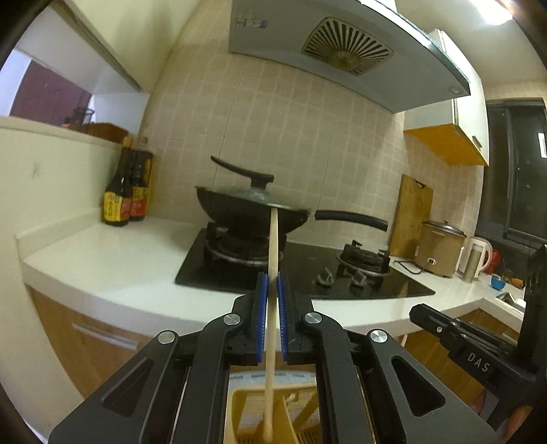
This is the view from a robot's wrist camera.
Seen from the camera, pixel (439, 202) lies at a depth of 1080 millimetres.
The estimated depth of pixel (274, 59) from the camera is 699 millimetres.
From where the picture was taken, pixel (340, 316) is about 343 millimetres away.
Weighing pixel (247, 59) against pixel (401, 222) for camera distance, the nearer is pixel (247, 59).
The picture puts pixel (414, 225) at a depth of 1008 millimetres.
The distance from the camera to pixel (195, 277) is 367 millimetres.
